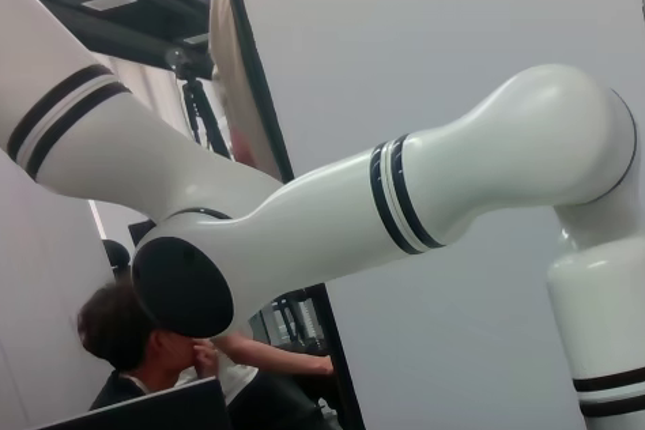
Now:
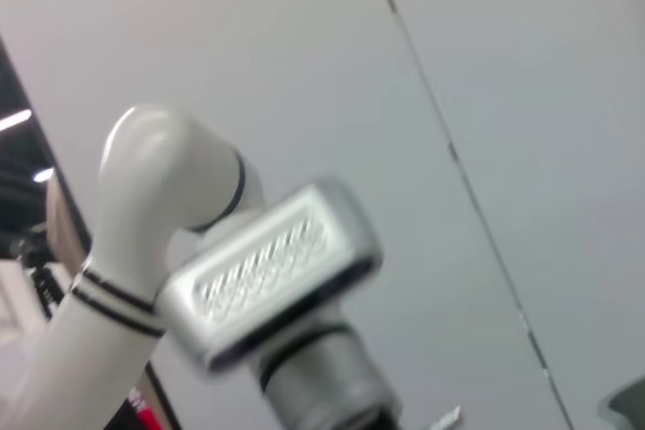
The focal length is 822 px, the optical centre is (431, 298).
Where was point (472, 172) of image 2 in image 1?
out of view
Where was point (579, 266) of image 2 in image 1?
out of view
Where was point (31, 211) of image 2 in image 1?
[190, 23]
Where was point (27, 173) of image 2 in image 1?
out of view
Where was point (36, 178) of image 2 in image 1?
out of view
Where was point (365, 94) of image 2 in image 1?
out of view
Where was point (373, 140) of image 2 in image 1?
out of view
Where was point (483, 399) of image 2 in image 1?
hidden
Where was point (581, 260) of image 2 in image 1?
out of view
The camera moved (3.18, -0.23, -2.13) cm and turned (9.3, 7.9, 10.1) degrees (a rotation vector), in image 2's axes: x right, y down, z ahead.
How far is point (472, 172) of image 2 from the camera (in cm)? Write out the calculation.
Match in image 1: out of view, so can't triangulate
Depth by eye ≈ 93.0 cm
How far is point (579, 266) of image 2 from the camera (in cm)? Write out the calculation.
Match in image 1: out of view, so can't triangulate
Depth by eye ≈ 93.3 cm
